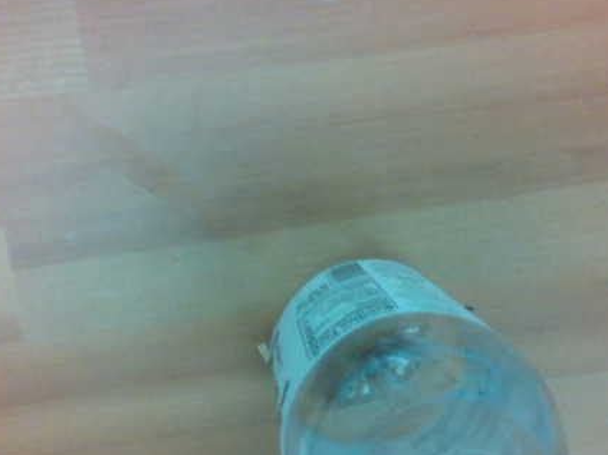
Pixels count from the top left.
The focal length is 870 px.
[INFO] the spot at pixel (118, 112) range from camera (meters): 0.30
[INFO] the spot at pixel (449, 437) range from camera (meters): 0.17
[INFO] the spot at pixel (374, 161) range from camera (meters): 0.31
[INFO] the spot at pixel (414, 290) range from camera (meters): 0.24
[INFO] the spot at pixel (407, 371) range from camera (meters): 0.19
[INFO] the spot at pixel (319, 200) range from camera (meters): 0.31
